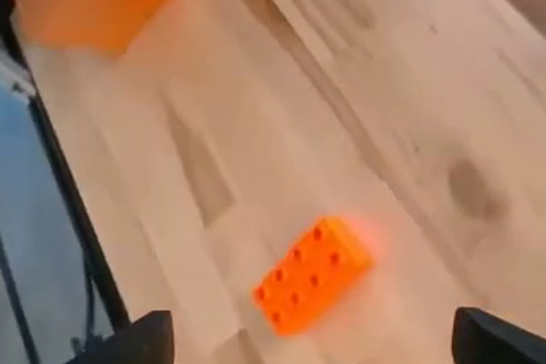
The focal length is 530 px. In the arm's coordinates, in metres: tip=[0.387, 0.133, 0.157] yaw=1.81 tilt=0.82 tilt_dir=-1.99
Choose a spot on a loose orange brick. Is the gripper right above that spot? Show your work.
Loose orange brick: at (311, 277)
Spot straight below the gripper: (528, 311)
Gap right in the image ≈ -0.099 m
Gap up in the image ≈ 0.017 m
Image right, in the arm's axes = (cos(yaw), sin(yaw)) = (cos(1.81), sin(1.81)) = (-0.237, 0.972)
Image up, in the arm's axes = (-sin(yaw), cos(yaw)) = (-0.972, -0.237)
Move = gap right × image right + gap up × image up = -0.099 × (-0.237, 0.972) + 0.017 × (-0.972, -0.237) = (0.007, -0.100) m
Goal = tip + move = (0.387, 0.133) + (0.007, -0.100) = (0.394, 0.033) m
Length of the move = √(0.007² + (-0.100)²) = 0.100 m
Lined up (within 0.02 m)? 0.100 ≥ 0.02, so no
